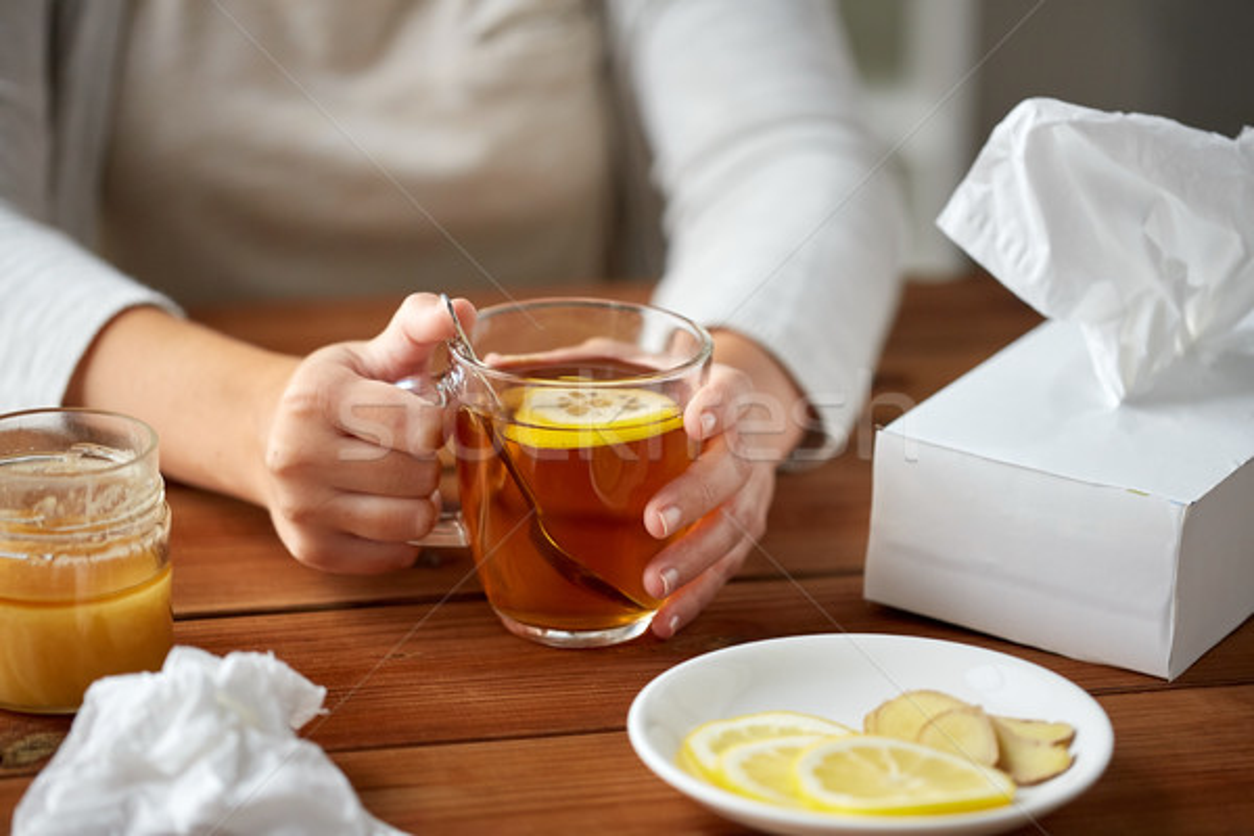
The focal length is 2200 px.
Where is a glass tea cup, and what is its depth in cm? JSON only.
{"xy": [569, 458], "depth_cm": 71.9}
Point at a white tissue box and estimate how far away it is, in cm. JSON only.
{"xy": [1071, 506], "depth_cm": 74.0}
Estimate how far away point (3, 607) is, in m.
0.689
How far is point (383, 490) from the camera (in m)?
0.762
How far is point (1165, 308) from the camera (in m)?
0.798
